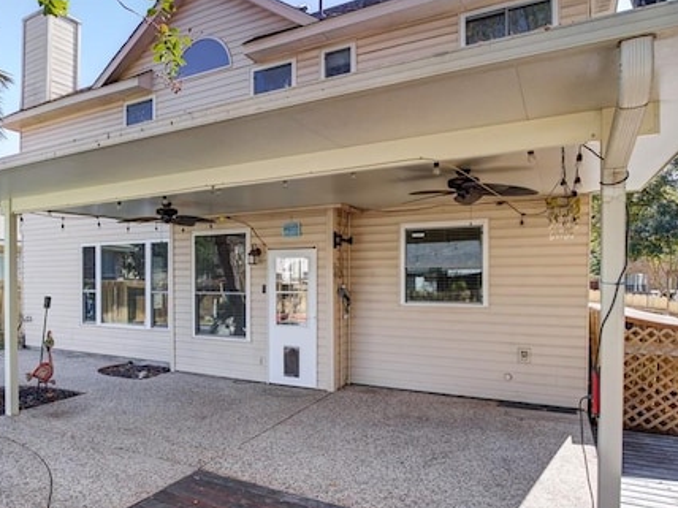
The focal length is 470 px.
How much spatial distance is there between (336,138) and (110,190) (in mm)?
2757

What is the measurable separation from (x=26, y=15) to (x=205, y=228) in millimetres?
7815

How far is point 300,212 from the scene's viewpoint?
276 inches

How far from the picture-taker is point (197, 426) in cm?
496

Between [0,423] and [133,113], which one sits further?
[133,113]

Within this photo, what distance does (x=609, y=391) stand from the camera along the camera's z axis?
9.39 feet

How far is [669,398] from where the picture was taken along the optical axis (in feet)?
18.0

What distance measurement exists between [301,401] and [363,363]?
1.35 m

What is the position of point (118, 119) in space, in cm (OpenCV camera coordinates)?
(-441, -267, 901)

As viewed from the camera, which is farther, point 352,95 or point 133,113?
point 133,113

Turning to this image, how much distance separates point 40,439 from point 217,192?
3.26m

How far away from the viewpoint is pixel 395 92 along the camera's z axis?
2.77 metres

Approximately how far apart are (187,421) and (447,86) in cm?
440

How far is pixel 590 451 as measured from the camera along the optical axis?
4645 millimetres

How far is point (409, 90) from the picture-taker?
2.75 meters

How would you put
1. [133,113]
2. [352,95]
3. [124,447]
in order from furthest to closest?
1. [133,113]
2. [124,447]
3. [352,95]

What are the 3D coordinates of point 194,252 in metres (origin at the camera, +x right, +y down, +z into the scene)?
(-2.49, -0.03, 7.74)

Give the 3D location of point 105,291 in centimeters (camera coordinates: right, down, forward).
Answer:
(-489, 79, 920)

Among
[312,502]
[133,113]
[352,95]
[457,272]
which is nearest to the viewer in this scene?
[352,95]

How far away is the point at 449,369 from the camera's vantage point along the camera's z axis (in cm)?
664

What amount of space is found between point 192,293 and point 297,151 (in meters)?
4.73

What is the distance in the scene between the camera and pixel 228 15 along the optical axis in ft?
27.4
